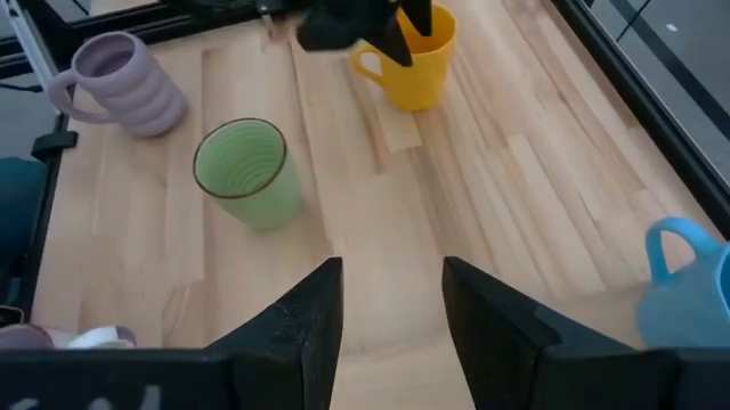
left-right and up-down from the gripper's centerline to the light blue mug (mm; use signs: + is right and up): [204, -96]
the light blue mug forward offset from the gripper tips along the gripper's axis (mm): 109
